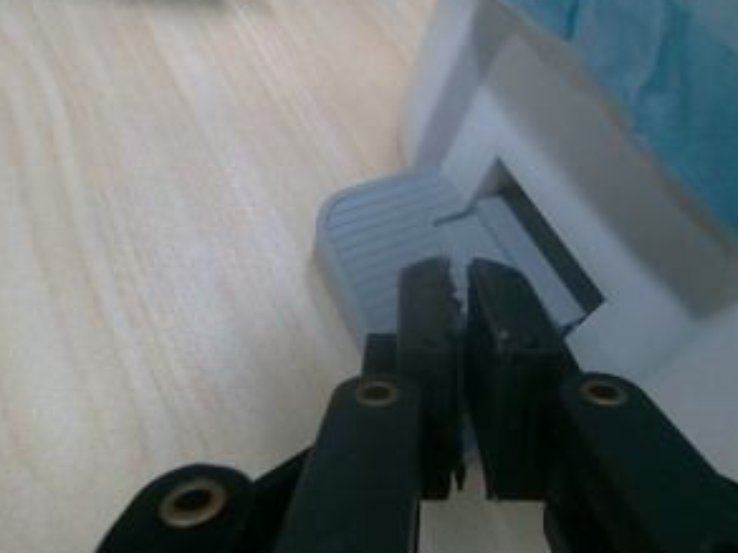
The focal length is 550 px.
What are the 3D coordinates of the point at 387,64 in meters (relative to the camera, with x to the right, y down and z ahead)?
(0.007, -0.074, 0.191)

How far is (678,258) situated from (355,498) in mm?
69

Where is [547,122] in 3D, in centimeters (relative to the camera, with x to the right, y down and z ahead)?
(3.6, -3.1, 10.9)

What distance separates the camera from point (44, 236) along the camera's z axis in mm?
120

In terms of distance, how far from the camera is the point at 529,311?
0.080m

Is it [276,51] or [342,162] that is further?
[276,51]

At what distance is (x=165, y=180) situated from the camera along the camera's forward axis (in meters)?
0.137

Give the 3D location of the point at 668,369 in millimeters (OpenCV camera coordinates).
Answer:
(54, 17, 95)

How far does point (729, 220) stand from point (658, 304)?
27mm

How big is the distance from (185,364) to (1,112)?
80mm

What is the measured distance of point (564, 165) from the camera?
108 mm

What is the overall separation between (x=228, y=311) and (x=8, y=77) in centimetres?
8.6

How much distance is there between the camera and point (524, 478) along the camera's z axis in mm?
74

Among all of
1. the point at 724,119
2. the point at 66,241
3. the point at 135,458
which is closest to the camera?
the point at 724,119

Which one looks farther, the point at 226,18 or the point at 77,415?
the point at 226,18

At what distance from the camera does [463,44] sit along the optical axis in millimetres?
119

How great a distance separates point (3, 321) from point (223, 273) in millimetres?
42

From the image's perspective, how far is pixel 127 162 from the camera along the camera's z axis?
13.7 centimetres

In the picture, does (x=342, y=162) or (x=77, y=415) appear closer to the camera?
(x=77, y=415)

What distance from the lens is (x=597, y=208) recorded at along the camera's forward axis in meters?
0.104

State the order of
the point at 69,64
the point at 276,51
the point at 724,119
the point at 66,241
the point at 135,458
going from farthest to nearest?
the point at 276,51, the point at 69,64, the point at 66,241, the point at 135,458, the point at 724,119

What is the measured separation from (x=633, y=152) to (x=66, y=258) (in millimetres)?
113

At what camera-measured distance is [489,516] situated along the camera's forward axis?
4.18 inches
